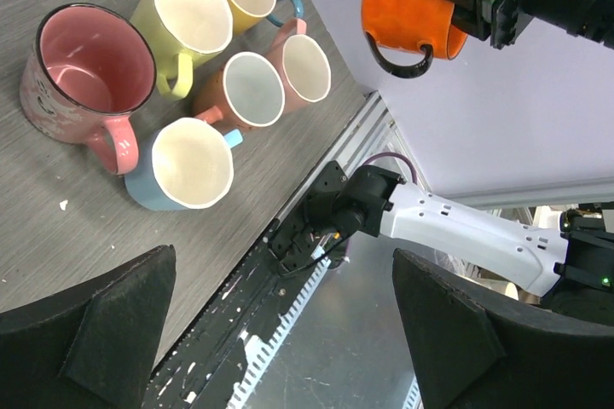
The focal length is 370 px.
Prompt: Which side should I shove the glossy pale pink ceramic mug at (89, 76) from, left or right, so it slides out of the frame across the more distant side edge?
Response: left

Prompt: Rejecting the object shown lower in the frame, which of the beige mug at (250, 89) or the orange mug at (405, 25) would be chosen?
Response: the orange mug

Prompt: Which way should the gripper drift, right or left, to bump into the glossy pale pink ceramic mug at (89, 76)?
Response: left

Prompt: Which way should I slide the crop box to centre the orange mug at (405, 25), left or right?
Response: right

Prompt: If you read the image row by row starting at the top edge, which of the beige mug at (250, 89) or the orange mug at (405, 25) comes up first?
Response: the orange mug

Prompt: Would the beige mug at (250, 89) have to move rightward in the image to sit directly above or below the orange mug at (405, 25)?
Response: yes

